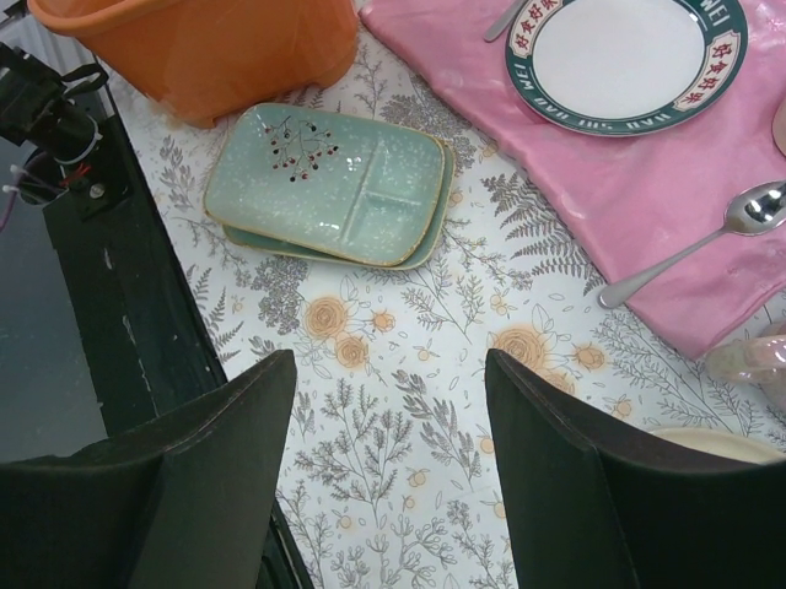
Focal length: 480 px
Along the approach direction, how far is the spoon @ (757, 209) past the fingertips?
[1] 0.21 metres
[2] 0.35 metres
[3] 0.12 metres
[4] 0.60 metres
[1]
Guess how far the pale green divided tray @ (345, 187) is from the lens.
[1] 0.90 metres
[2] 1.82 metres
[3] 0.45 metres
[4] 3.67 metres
[3]
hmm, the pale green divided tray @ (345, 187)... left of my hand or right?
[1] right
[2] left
[2]
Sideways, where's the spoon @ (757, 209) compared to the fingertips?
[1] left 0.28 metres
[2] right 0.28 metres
[2]
